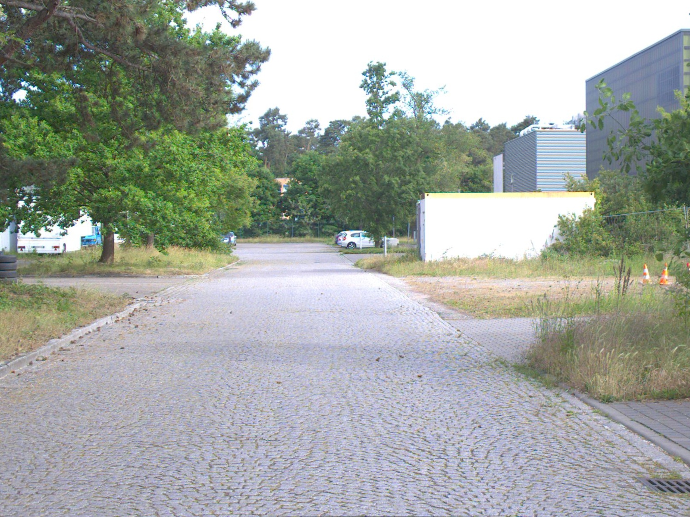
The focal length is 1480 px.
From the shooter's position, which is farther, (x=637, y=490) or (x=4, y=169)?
(x=4, y=169)

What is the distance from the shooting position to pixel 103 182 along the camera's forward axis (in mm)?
53107

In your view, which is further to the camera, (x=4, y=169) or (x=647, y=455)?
(x=4, y=169)

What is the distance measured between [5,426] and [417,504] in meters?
4.86

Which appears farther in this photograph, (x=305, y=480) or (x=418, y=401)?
(x=418, y=401)

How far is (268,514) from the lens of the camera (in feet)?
26.4

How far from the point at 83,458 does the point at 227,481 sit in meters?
1.44

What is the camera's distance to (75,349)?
800 inches

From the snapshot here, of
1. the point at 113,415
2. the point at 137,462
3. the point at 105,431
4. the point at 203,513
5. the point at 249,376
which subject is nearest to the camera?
the point at 203,513

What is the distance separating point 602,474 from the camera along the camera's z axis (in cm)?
975

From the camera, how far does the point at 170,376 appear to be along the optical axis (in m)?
15.7

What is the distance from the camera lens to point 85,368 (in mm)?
17008

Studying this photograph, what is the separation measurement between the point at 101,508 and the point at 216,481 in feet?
3.21

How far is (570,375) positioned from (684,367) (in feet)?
4.82

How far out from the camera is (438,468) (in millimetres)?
9715

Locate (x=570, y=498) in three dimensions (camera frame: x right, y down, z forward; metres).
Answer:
(1.33, 1.41, 8.71)

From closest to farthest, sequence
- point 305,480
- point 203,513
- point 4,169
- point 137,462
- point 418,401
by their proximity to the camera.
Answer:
point 203,513, point 305,480, point 137,462, point 418,401, point 4,169

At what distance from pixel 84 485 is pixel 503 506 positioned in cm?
257

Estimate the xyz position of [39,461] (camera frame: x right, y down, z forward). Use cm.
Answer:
(-209, 138, 1013)

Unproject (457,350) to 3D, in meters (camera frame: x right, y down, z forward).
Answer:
(1.42, 1.16, 18.67)

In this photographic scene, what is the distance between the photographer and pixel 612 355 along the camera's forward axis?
48.0 feet

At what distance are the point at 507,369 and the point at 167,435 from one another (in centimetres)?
640

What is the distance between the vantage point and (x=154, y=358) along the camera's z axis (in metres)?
18.0
